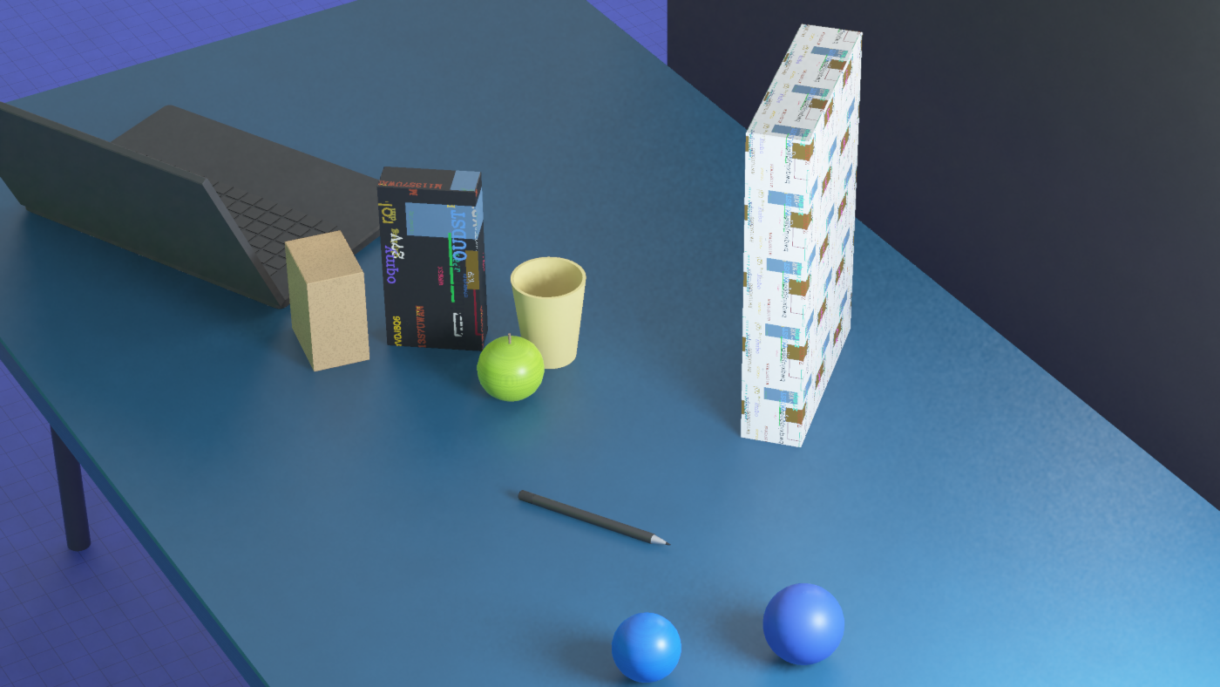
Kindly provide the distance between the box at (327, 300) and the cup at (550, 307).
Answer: 0.21 m
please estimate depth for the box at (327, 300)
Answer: 2.85 m
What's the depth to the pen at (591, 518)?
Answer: 2.69 m
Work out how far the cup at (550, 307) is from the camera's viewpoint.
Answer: 2.84 m
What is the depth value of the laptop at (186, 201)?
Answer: 2.86 m
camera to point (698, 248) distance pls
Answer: 3.05 m
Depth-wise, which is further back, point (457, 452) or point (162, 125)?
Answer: point (162, 125)
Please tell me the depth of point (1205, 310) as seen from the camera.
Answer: 2.97 m
